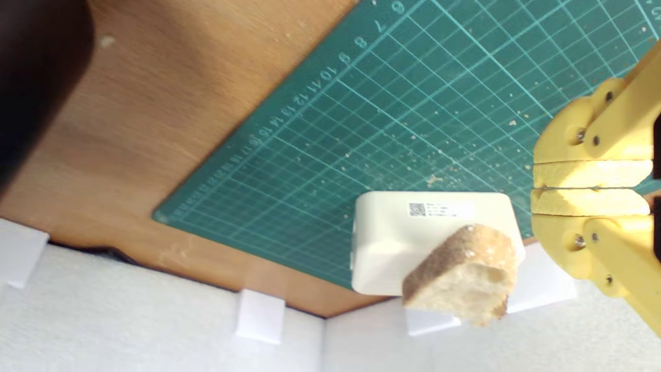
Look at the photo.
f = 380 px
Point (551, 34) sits 215 millimetres from the camera.
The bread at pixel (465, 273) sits 295 millimetres from the camera.
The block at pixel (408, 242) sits 317 millimetres from the camera.
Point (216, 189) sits 353 millimetres from the camera.
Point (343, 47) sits 228 millimetres from the camera.
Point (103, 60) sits 247 millimetres from the camera.
